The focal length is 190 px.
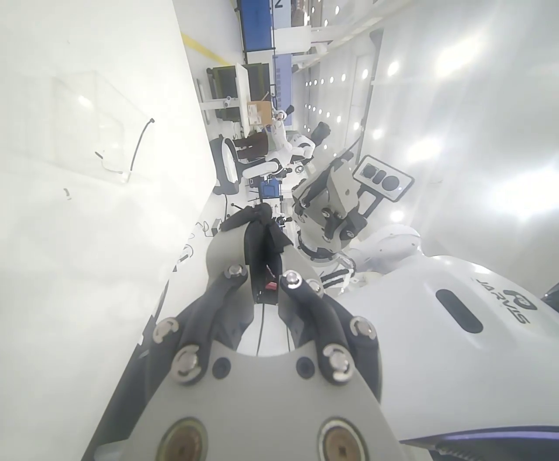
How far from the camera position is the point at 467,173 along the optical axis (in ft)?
10.636

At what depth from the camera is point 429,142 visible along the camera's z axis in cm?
373.6

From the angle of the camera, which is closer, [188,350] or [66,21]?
[188,350]

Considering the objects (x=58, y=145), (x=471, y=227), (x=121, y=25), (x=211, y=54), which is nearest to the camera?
(x=58, y=145)

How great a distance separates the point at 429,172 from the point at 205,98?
13.842 feet

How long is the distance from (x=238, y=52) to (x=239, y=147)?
11.291 ft

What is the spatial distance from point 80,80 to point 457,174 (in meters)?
4.755

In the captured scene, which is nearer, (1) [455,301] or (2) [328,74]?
(1) [455,301]

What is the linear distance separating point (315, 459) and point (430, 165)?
5039mm

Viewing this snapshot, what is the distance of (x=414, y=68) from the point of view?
3.820 metres

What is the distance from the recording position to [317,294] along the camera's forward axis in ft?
0.266

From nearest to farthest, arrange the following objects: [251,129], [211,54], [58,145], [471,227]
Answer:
[58,145]
[251,129]
[211,54]
[471,227]

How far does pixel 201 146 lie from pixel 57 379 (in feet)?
1.862

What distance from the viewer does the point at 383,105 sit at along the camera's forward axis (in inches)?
181.77

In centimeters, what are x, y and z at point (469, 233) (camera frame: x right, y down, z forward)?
(339.9, 8.1, 330.6)

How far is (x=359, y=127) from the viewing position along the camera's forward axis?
5519 millimetres

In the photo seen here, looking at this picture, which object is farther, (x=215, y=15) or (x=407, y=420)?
(x=215, y=15)

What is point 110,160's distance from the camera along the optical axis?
0.258 metres

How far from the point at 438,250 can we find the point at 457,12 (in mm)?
3927

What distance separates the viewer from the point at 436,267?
35.1cm

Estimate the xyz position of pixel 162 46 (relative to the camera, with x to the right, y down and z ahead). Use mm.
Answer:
(-222, -380, 406)

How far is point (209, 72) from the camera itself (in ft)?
8.136

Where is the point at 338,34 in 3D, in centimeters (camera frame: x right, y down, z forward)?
(179.1, -502.6, 503.0)
